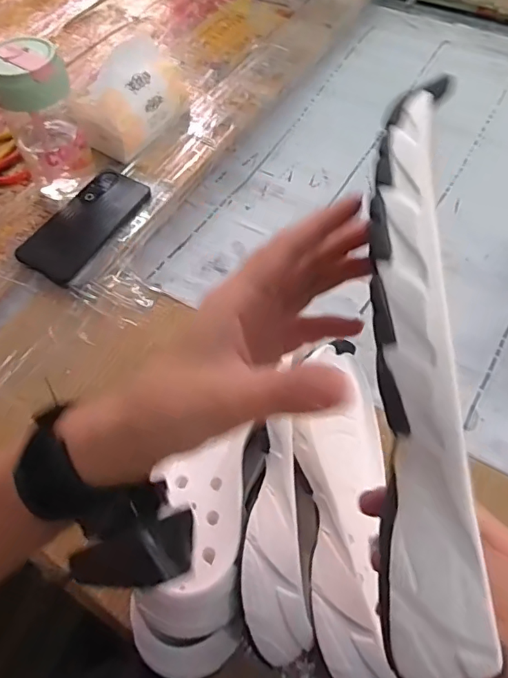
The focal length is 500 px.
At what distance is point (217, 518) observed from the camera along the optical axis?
40.0 centimetres

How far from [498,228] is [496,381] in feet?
0.744

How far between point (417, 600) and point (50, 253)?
0.512m

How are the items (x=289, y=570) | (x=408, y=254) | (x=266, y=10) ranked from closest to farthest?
(x=408, y=254), (x=289, y=570), (x=266, y=10)

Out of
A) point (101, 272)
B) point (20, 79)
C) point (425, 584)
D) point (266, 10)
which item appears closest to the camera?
point (425, 584)

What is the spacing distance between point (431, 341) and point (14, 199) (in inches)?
24.35

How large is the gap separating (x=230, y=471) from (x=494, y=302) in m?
0.380

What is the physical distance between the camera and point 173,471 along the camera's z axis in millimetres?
420

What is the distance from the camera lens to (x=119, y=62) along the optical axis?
0.610 metres

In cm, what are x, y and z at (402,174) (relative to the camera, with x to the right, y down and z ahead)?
(5.3, -5.9, 17.2)

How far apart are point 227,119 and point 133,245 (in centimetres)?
24.2

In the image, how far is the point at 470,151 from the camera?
720 millimetres

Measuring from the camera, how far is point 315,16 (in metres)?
0.823

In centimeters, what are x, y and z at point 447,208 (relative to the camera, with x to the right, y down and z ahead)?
(26.3, -18.0, 66.9)

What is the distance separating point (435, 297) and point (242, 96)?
65.0 centimetres

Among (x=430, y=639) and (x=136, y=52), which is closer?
(x=430, y=639)

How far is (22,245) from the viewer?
58.2 centimetres

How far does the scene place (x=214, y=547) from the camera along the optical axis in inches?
15.27

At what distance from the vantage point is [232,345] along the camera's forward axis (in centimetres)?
21.1

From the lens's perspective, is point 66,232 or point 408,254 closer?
point 408,254

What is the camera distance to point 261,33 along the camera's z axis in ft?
2.671

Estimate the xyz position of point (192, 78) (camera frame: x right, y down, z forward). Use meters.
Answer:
(-0.099, -0.419, 0.750)
